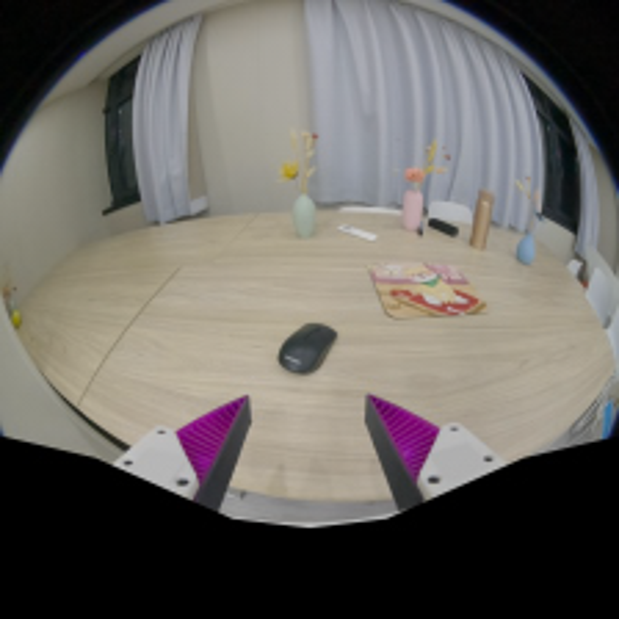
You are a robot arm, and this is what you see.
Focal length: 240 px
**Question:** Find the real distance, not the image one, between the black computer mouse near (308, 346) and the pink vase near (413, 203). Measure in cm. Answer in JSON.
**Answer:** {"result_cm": 65.4}

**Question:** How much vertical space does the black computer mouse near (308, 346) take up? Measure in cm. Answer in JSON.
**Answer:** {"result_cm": 3.2}

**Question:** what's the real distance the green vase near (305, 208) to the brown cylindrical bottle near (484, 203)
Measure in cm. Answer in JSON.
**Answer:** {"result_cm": 59.7}

